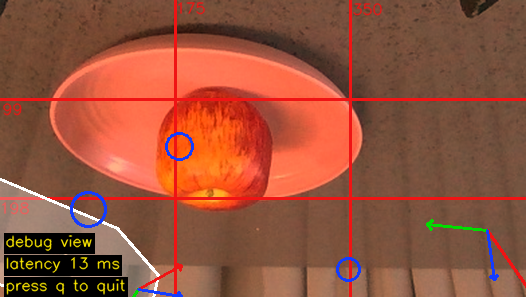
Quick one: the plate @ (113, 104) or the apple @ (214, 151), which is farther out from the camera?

plate

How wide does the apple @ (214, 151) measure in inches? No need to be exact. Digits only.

3

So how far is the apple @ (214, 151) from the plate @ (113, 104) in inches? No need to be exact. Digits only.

4

